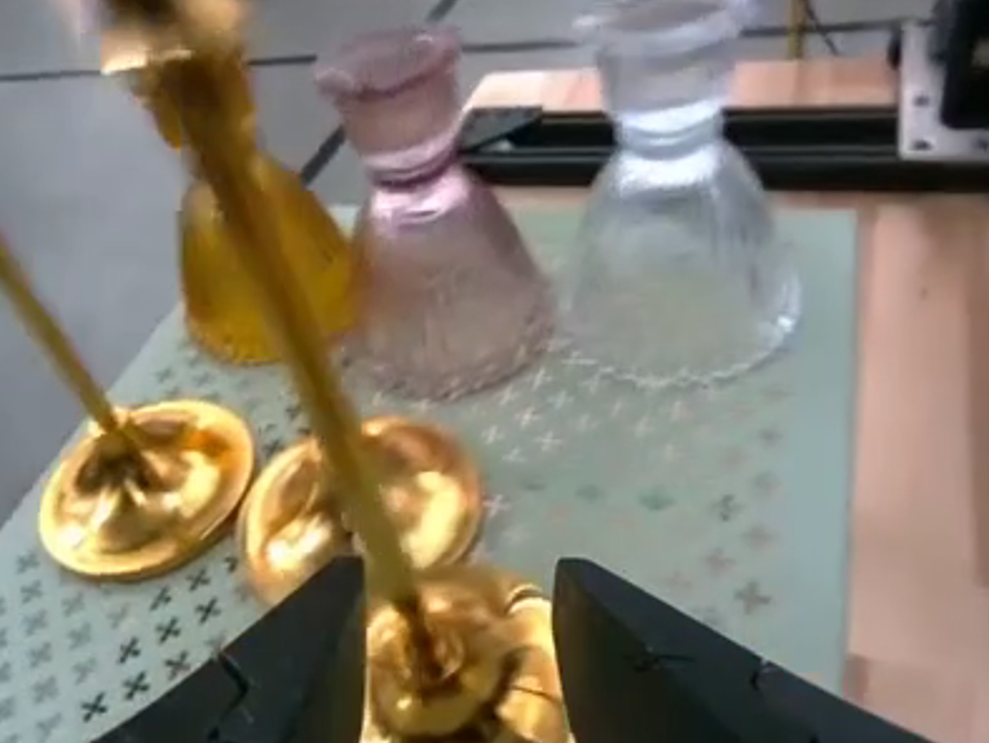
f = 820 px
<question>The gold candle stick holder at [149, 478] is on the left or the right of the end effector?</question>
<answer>Left.</answer>
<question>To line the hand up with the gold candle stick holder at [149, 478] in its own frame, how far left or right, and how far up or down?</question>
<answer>Left by 0.077 m, down by 0.030 m.</answer>
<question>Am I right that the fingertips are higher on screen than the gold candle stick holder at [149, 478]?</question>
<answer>No.</answer>
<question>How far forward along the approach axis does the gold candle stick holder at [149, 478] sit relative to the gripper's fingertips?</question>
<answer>0.113 m.</answer>
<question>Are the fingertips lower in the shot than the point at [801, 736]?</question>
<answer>No.</answer>
